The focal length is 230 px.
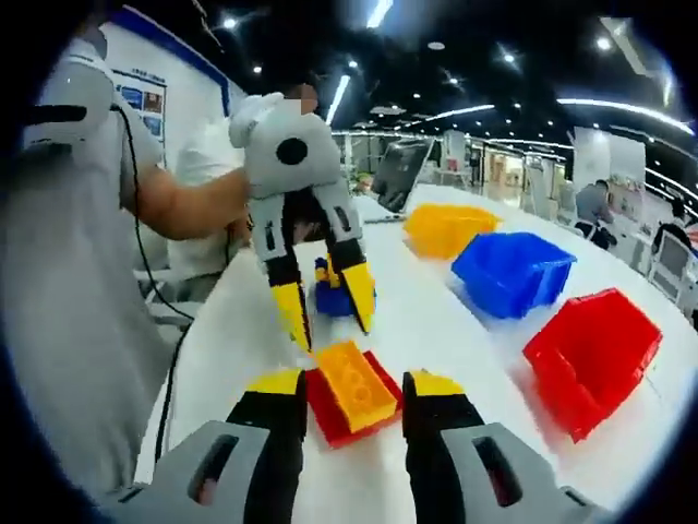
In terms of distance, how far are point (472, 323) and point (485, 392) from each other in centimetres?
9.8

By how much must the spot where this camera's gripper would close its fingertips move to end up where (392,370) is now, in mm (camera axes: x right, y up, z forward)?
(23, -41, 62)

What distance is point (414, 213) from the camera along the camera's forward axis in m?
0.461

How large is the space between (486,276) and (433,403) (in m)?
0.223

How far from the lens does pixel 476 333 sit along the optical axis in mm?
224

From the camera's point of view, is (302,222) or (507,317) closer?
(302,222)

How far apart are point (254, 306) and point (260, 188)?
0.170m

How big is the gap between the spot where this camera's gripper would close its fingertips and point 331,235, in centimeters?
9.3

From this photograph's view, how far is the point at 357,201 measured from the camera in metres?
0.813

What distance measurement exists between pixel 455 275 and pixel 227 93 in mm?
3883

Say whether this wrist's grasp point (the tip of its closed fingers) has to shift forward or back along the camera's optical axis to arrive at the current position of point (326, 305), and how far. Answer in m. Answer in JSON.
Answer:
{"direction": "forward", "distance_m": 0.107}

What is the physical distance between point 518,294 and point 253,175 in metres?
0.291

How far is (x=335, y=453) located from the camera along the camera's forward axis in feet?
0.390

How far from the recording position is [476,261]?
11.82 inches

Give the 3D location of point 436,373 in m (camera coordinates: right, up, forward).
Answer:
(0.075, -0.100, 0.183)

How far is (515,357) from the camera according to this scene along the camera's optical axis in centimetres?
18.3

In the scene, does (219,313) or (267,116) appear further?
(219,313)

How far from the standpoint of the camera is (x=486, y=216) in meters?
0.415

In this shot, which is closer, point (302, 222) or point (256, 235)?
point (256, 235)

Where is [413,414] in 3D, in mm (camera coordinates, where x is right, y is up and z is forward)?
(23, -58, 73)

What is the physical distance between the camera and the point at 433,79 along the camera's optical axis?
2.855 m

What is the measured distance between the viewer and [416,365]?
19.4 centimetres

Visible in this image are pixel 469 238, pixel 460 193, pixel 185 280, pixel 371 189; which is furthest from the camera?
pixel 460 193

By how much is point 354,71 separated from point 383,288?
4.238 metres

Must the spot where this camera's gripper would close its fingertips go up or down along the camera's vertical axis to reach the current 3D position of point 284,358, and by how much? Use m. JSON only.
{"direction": "down", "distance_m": 0.036}

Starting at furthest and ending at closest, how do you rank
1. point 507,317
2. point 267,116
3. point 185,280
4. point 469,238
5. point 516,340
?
point 185,280
point 469,238
point 507,317
point 516,340
point 267,116

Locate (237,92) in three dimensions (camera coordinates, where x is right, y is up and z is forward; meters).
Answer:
(-2.000, 2.933, 2.736)
